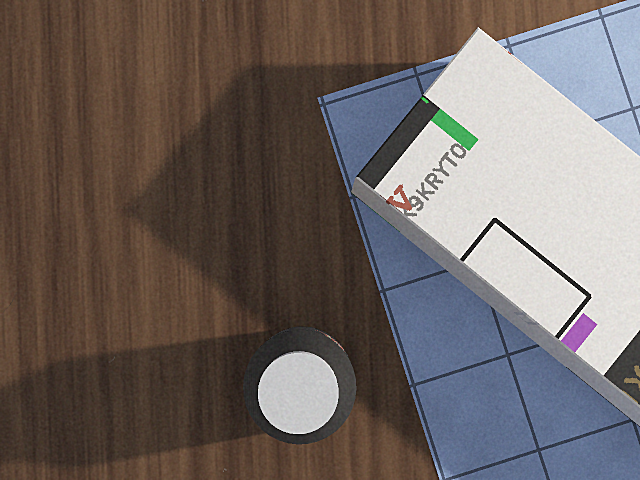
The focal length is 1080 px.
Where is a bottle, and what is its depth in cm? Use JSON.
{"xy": [300, 385], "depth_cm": 40.3}
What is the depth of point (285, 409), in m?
0.40
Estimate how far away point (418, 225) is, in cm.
43.2
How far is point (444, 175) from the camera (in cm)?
43.3
